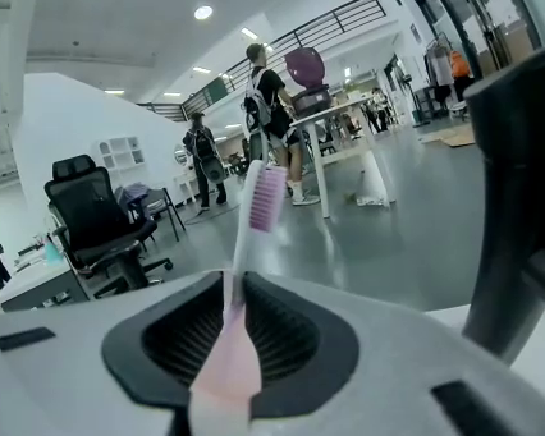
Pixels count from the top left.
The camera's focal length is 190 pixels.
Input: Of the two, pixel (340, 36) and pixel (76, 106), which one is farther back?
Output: pixel (340, 36)
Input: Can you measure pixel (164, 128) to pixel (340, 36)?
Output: 5.30 m
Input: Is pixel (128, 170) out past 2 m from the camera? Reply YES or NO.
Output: YES
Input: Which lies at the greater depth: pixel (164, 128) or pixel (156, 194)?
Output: pixel (164, 128)
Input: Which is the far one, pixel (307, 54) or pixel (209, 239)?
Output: pixel (209, 239)
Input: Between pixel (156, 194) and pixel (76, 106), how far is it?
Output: 2.81 m
